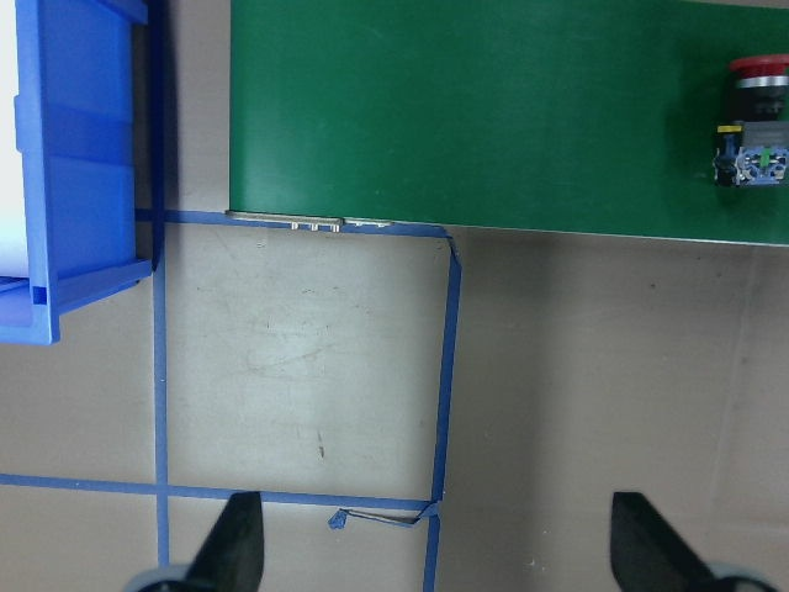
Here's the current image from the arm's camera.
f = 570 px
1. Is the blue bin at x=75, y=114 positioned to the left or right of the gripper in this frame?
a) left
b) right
a) left
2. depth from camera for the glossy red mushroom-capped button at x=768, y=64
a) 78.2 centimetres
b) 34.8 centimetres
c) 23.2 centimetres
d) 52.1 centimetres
b) 34.8 centimetres
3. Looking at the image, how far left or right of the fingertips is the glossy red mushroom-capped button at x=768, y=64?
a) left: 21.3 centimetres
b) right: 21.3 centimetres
b) right: 21.3 centimetres
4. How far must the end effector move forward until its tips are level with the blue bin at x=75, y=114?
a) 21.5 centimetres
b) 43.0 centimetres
a) 21.5 centimetres
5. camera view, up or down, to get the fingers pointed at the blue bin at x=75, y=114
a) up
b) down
a) up
